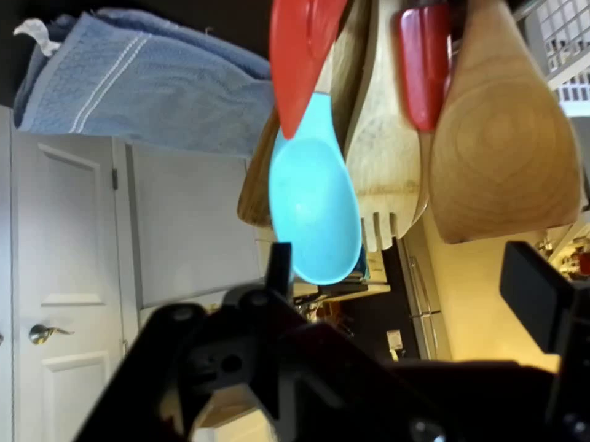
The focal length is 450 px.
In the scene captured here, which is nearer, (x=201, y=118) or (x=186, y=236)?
(x=201, y=118)

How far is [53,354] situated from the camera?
67.46 inches

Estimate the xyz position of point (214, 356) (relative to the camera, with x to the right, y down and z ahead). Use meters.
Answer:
(-0.020, 0.034, 0.114)

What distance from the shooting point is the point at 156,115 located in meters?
0.586

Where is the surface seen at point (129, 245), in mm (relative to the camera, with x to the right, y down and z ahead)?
(-778, 115, 2170)

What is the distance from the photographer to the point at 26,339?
5.392ft

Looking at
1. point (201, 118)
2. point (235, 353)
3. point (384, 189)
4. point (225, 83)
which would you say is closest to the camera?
point (235, 353)

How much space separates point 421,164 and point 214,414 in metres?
2.267

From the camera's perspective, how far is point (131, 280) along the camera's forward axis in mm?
2130

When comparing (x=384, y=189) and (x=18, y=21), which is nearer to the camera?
(x=384, y=189)

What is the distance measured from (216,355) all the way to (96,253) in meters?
2.063

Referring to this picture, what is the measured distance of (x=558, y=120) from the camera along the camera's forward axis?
25.0 centimetres

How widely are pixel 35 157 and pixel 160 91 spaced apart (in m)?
1.586

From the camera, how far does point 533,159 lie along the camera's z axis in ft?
0.853

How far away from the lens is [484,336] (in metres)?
3.852

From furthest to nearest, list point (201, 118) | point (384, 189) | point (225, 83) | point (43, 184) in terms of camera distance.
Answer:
point (43, 184), point (201, 118), point (225, 83), point (384, 189)

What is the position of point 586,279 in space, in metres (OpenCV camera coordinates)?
(1.860, 0.376, 2.789)

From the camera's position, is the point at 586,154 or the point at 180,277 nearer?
the point at 586,154

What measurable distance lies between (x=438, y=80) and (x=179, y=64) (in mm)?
327

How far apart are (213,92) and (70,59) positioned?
0.523 feet

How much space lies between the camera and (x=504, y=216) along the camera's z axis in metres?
0.275

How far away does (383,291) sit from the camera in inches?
134.67

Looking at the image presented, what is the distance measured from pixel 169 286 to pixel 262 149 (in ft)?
6.401
